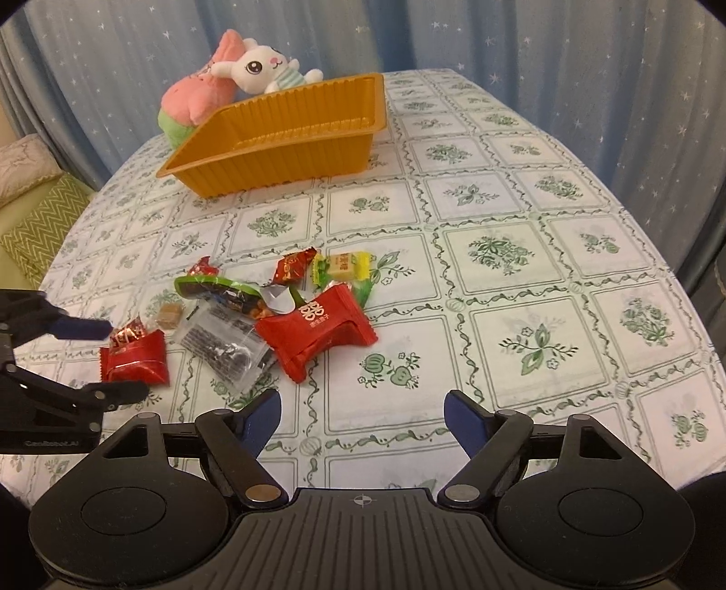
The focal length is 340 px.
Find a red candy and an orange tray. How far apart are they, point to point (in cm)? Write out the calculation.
Red candy: at (331, 320), depth ≈ 20.4 cm
Orange tray: at (308, 125), depth ≈ 44.5 cm
Difference in the image plane ≈ 28.9 cm
Depth difference = 44.5 - 20.4 = 24.1 cm
Total distance = √(difference in the image plane² + depth difference²) = √(28.9² + 24.1²) = 37.6 cm
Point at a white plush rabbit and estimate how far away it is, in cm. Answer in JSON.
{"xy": [263, 68], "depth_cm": 45.2}
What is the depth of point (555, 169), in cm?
31.4
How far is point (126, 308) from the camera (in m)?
0.29
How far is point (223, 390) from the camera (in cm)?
21.7
